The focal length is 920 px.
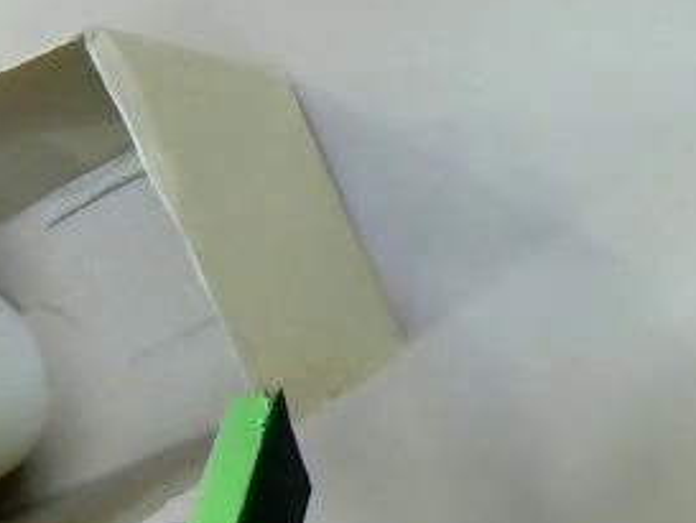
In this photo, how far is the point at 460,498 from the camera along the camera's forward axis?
247 mm

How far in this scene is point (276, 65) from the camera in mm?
256

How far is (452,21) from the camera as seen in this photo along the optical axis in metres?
0.240

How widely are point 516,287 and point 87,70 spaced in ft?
0.397

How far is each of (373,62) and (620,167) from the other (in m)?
0.072

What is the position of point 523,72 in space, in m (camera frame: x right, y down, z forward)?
(0.046, -0.049, 0.235)

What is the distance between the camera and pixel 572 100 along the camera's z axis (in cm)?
23.2

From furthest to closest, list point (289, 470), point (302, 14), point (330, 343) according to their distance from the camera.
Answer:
point (302, 14) > point (330, 343) > point (289, 470)

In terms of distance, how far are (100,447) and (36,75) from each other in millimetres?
137

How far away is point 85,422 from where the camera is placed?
28.0 cm

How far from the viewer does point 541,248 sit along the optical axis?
237 millimetres

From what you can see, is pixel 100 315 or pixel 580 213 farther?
pixel 100 315

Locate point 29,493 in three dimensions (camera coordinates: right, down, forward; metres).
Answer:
(-0.106, 0.077, 0.288)

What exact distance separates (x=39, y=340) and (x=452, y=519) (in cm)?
13.8

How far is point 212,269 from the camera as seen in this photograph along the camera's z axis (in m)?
0.166

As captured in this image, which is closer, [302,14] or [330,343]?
[330,343]

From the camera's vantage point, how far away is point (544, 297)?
9.34 inches

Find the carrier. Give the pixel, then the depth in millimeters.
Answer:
(243, 218), 188 millimeters
